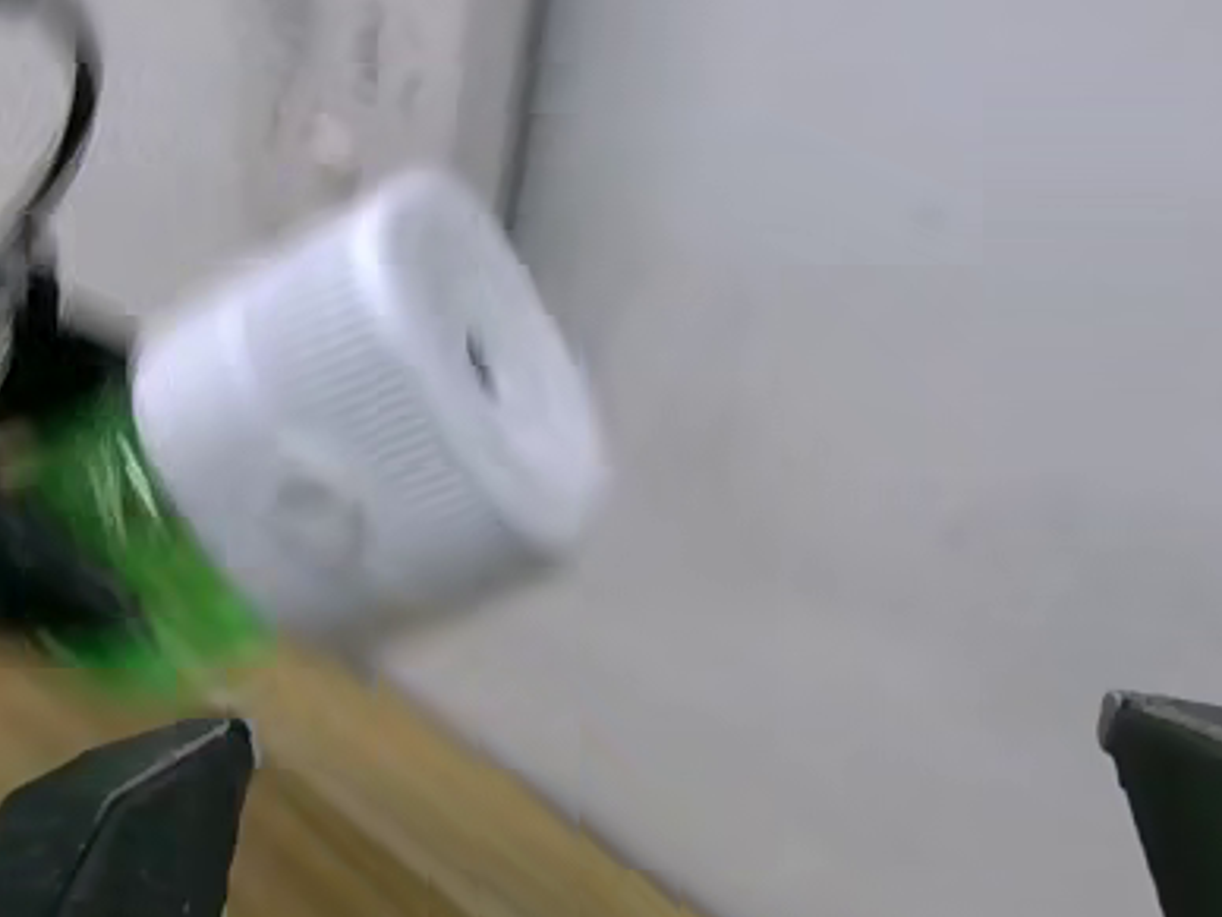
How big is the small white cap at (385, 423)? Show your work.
Physical span ≈ 6.1 cm
Opposite edges: (197, 533), (554, 326)
Apparent span = sqrt((554 - 197)^2 + (533 - 326)^2) = 413 px
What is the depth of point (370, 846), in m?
0.411
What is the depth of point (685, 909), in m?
0.416
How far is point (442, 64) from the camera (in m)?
0.327
